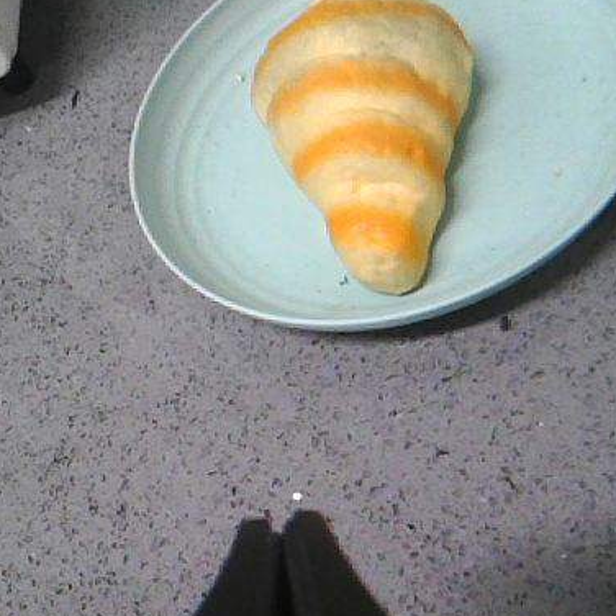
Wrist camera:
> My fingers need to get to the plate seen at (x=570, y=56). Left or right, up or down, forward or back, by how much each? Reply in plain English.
Along the gripper's own axes, the plate seen at (x=570, y=56) is offset from the fingertips by 0.109 m right, 0.070 m up and 0.225 m forward.
